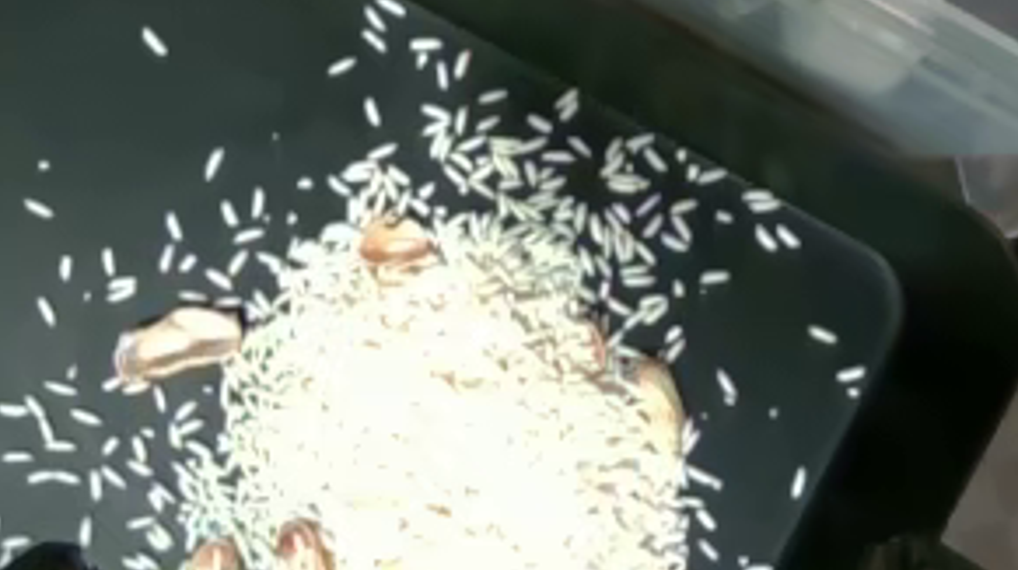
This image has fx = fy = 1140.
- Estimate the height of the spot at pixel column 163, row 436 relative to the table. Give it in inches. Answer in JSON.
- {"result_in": 0.0}
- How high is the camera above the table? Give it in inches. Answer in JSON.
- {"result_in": 10.1}
